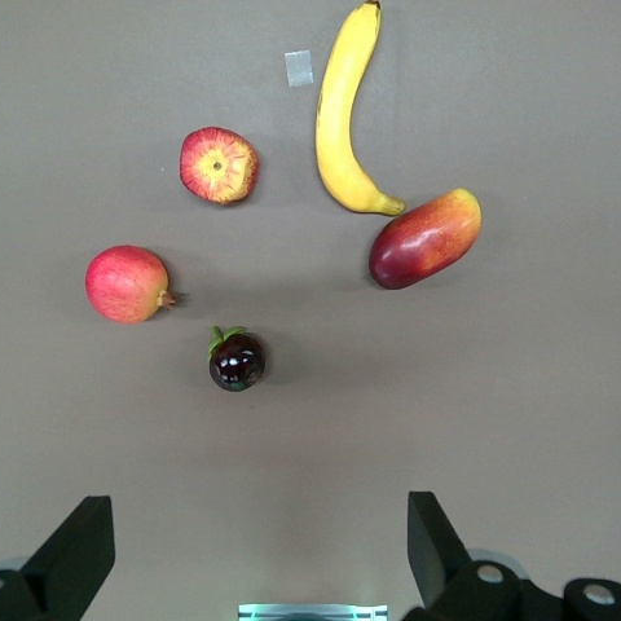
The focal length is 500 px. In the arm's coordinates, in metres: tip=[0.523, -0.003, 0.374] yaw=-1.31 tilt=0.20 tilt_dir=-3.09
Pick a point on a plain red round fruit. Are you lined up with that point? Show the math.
Plain red round fruit: at (127, 283)
Where the gripper would land: (300, 272)
Error right in the image ~ -0.159 m
Error up in the image ~ 0.006 m, ignoring height (the point only appears below the landing spot because of the viewpoint)
Image right, in the arm's axes = (cos(yaw), sin(yaw)) = (cos(-1.31), sin(-1.31)) = (0.258, -0.966)
Image up, in the arm's axes = (-sin(yaw), cos(yaw)) = (0.966, 0.258)
Move = error right * image right + error up * image up = -0.159 * (0.258, -0.966) + 0.006 * (0.966, 0.258) = (-0.035, 0.155) m
Target = tip + move = (0.523, -0.003) + (-0.035, 0.155) = (0.488, 0.152) m
Length of the move = sqrt((-0.035)**2 + 0.155**2) = 0.159 m
Lined up (within 0.02 m)? 0.159 >= 0.02, so no
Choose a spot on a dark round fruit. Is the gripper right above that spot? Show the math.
Dark round fruit: at (236, 361)
Where the gripper would land: (300, 272)
Error right in the image ~ -0.064 m
Error up in the image ~ -0.078 m
Image right, in the arm's axes = (cos(yaw), sin(yaw)) = (cos(-1.31), sin(-1.31)) = (0.258, -0.966)
Image up, in the arm's axes = (-sin(yaw), cos(yaw)) = (0.966, 0.258)
Move = error right * image right + error up * image up = -0.064 * (0.258, -0.966) + (-0.078) * (0.966, 0.258) = (-0.092, 0.042) m
Target = tip + move = (0.523, -0.003) + (-0.092, 0.042) = (0.431, 0.039) m
Length of the move = sqrt((-0.092)**2 + 0.042**2) = 0.101 m
Lined up (within 0.02 m)? 0.101 >= 0.02, so no
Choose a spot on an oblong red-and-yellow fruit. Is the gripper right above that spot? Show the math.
Oblong red-and-yellow fruit: at (424, 239)
Where the gripper would land: (300, 272)
Error right in the image ~ 0.118 m
Error up in the image ~ 0.040 m
Image right, in the arm's axes = (cos(yaw), sin(yaw)) = (cos(-1.31), sin(-1.31)) = (0.258, -0.966)
Image up, in the arm's axes = (-sin(yaw), cos(yaw)) = (0.966, 0.258)
Move = error right * image right + error up * image up = 0.118 * (0.258, -0.966) + 0.040 * (0.966, 0.258) = (0.069, -0.104) m
Target = tip + move = (0.523, -0.003) + (0.069, -0.104) = (0.592, -0.107) m
Length of the move = sqrt(0.069**2 + (-0.104)**2) = 0.125 m
Lined up (within 0.02 m)? 0.125 >= 0.02, so no
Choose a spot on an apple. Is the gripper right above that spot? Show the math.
Apple: at (219, 164)
Where the gripper would land: (300, 272)
Error right in the image ~ -0.067 m
Error up in the image ~ 0.111 m
Image right, in the arm's axes = (cos(yaw), sin(yaw)) = (cos(-1.31), sin(-1.31)) = (0.258, -0.966)
Image up, in the arm's axes = (-sin(yaw), cos(yaw)) = (0.966, 0.258)
Move = error right * image right + error up * image up = -0.067 * (0.258, -0.966) + 0.111 * (0.966, 0.258) = (0.090, 0.093) m
Target = tip + move = (0.523, -0.003) + (0.090, 0.093) = (0.613, 0.090) m
Length of the move = sqrt(0.090**2 + 0.093**2) = 0.129 m
Lined up (within 0.02 m)? 0.129 >= 0.02, so no
